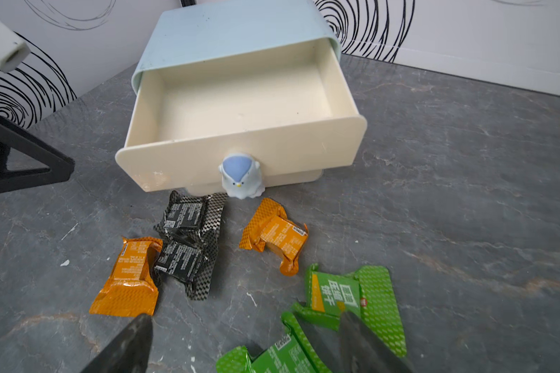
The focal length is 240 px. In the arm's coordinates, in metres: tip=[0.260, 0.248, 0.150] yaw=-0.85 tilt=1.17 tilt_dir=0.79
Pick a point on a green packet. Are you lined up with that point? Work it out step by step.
Green packet: at (281, 370)
Where the gripper would land, going straight down: (273, 360)
Error right in the picture ≈ 0.005 m
Error up in the picture ≈ -0.007 m
Picture right, in the arm's axes = (cos(yaw), sin(yaw)) = (cos(-0.85), sin(-0.85)) = (0.660, -0.751)
Picture up, in the arm's axes = (-sin(yaw), cos(yaw)) = (0.751, 0.660)
Move = error right × picture right + error up × picture up = 0.005 × (0.660, -0.751) + (-0.007) × (0.751, 0.660) = (-0.002, -0.008) m
New position = tip + move = (0.260, 0.248) + (-0.002, -0.008) = (0.258, 0.240) m
Distance to move = √((-0.002)² + (-0.008)²) = 0.008 m
Lined up (within 0.02 m)? 0.008 < 0.02, so yes
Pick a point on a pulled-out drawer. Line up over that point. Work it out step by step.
Pulled-out drawer: at (244, 148)
Where the gripper would land, going straight down: (273, 360)
Error right in the picture ≈ -0.003 m
Error up in the picture ≈ 0.098 m
Picture right, in the arm's axes = (cos(yaw), sin(yaw)) = (cos(-0.85), sin(-0.85)) = (0.660, -0.751)
Picture up, in the arm's axes = (-sin(yaw), cos(yaw)) = (0.751, 0.660)
Move = error right × picture right + error up × picture up = -0.003 × (0.660, -0.751) + 0.098 × (0.751, 0.660) = (0.072, 0.067) m
New position = tip + move = (0.260, 0.248) + (0.072, 0.067) = (0.332, 0.315) m
Distance to move = √(0.072² + 0.067²) = 0.098 m
Lined up to begin with (within 0.02 m)? 0.098 ≥ 0.02, so no
